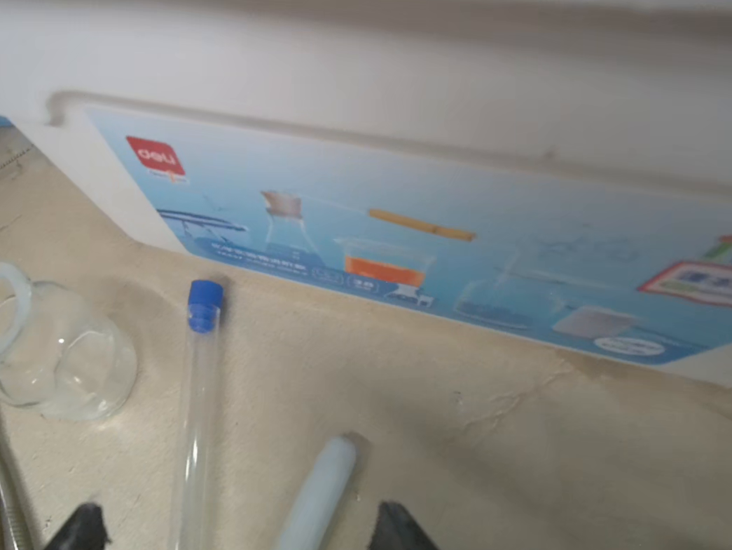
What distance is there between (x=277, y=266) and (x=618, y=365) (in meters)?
0.14

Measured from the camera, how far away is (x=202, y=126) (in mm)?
113

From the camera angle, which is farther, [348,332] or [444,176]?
[348,332]

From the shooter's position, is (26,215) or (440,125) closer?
(440,125)

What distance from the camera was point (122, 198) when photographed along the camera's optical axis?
16.7 centimetres

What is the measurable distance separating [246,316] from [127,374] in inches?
2.28

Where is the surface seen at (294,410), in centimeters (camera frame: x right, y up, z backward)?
(-3.1, -5.3, -19.8)

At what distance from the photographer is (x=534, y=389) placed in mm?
209

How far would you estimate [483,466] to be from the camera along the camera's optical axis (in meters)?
0.20

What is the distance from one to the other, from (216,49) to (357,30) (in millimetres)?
28

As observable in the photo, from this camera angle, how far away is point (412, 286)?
17.9cm

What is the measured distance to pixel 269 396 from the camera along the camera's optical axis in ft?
0.65

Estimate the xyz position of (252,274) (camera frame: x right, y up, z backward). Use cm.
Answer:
(-5.5, 0.0, -21.9)

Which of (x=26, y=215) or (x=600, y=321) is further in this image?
(x=26, y=215)

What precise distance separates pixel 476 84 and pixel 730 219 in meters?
0.06

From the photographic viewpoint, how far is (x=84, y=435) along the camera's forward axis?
0.19 meters

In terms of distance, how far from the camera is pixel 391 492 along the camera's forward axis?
19.0 cm

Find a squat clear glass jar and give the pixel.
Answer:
(40, 346)
